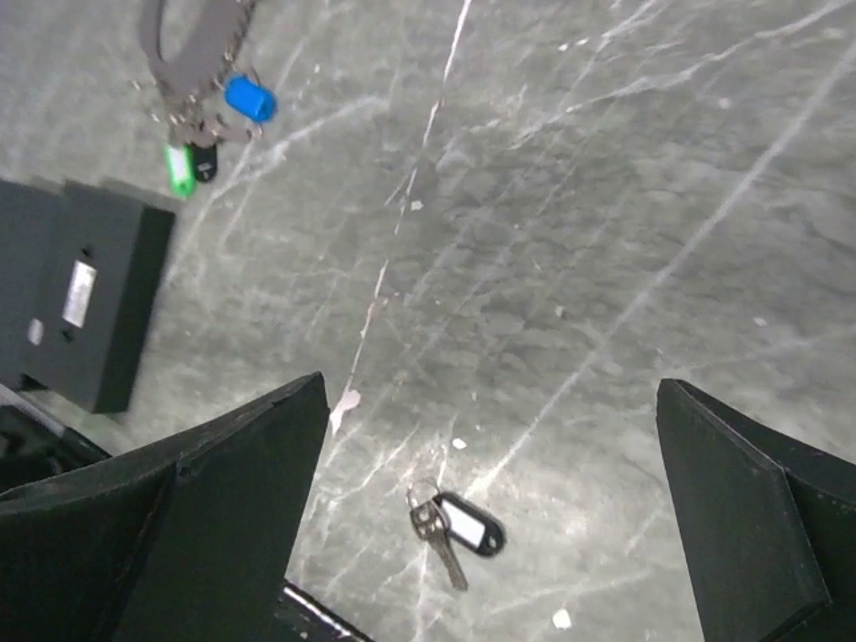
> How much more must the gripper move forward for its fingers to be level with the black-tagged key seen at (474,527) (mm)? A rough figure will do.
37
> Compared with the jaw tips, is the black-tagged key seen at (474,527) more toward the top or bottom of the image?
Bottom
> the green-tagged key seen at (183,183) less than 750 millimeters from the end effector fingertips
Yes
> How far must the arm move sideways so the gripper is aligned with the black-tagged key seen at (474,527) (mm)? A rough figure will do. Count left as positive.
17
